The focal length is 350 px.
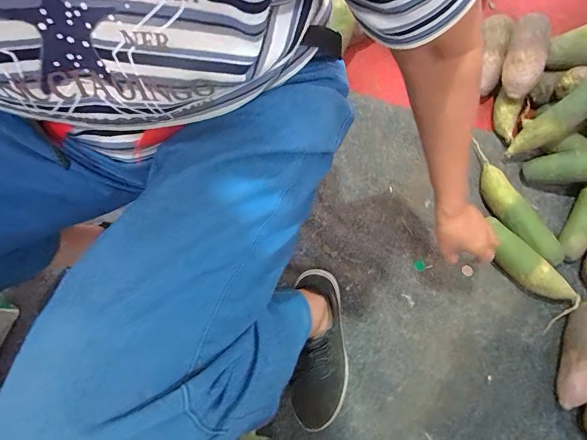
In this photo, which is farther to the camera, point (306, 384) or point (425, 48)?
point (306, 384)

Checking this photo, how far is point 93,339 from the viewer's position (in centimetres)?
18.7

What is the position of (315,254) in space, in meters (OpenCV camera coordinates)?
(0.044, 0.064, 0.645)

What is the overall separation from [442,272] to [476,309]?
0.271 feet

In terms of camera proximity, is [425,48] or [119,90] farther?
[425,48]

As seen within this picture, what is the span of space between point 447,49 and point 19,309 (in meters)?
0.78

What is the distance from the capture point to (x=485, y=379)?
55.5 centimetres

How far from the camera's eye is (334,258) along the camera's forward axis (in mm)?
640

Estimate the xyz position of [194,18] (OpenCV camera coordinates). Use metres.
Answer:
(-0.054, -0.113, 0.197)

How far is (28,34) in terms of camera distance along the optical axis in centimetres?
20.5

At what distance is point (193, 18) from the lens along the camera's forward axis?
19.8 cm

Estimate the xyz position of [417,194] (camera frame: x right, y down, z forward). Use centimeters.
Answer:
(24.5, -5.0, 66.5)

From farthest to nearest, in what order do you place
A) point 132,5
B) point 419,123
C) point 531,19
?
point 531,19 → point 419,123 → point 132,5

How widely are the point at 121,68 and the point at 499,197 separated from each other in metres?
0.63

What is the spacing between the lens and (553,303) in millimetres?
583

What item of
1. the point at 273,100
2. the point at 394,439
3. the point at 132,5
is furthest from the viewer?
the point at 394,439

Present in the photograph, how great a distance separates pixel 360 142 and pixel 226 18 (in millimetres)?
547

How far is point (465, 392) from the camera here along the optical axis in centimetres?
55.2

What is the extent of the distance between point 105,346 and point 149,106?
0.15m

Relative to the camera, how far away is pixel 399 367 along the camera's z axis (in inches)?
22.63

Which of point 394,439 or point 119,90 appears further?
point 394,439

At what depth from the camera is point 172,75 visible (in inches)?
8.60

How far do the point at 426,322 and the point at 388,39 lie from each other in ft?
1.63
